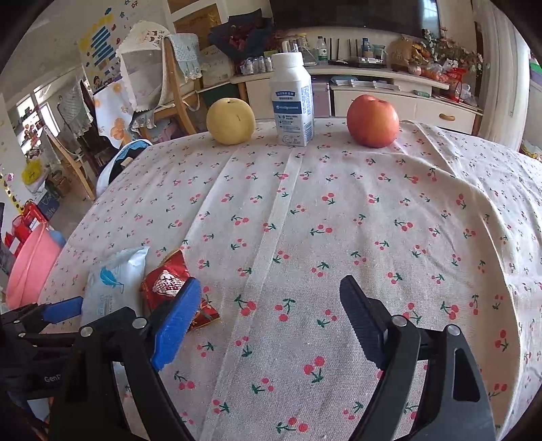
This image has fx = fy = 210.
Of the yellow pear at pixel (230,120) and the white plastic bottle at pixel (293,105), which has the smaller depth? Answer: white plastic bottle
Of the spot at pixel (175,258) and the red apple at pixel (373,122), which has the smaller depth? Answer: spot at pixel (175,258)
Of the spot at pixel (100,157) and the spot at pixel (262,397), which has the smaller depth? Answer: spot at pixel (262,397)
